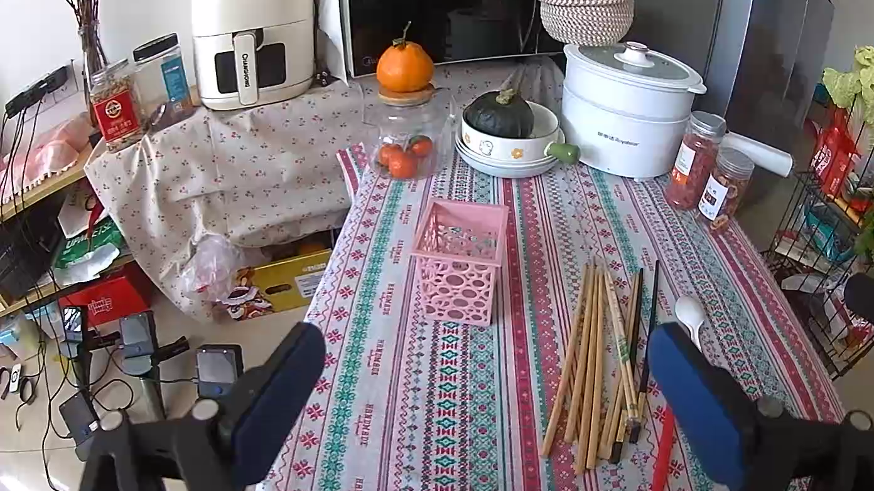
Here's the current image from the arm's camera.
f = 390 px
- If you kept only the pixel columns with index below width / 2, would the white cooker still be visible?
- no
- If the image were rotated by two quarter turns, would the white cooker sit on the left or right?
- left
